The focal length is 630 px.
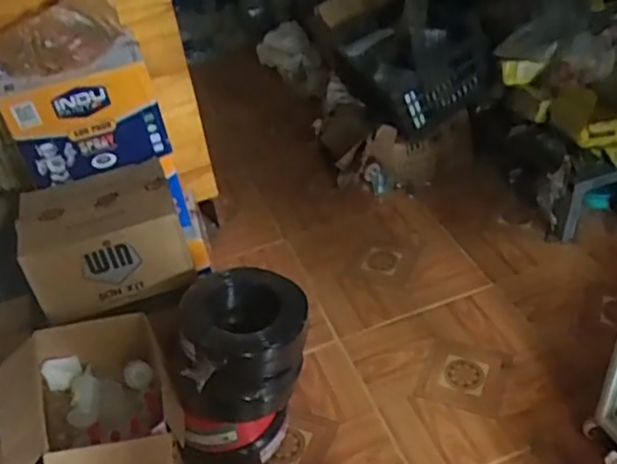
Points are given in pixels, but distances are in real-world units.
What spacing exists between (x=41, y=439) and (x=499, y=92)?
146.1cm

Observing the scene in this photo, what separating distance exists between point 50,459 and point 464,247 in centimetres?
111.7

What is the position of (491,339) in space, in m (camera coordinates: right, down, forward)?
(0.403, 0.236, 1.377)

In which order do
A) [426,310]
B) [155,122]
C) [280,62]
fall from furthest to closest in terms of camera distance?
[280,62]
[426,310]
[155,122]

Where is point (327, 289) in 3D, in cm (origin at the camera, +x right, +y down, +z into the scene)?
(4.7, 14.1, 154.1)

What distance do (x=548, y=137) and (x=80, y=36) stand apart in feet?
3.723

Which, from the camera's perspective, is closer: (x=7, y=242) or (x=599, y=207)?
(x=7, y=242)

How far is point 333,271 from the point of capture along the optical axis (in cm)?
157.8

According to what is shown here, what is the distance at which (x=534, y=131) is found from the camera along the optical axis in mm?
1586

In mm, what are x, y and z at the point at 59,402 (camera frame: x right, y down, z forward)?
(-459, 314, 1159)

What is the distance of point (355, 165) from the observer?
5.925 feet

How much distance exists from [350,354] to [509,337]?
0.349 meters

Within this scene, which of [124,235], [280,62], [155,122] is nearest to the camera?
[124,235]

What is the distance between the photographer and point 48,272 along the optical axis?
113.2 cm

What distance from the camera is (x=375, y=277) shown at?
1.577 metres

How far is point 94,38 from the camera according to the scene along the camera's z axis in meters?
1.206

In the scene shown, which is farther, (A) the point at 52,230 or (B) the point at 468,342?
(B) the point at 468,342

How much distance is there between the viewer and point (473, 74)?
5.733 ft

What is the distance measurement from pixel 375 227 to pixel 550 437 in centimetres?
67.5

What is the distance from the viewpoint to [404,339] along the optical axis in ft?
4.639

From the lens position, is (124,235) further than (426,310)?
No

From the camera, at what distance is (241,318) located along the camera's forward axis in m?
1.169

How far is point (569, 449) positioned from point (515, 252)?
0.503 meters
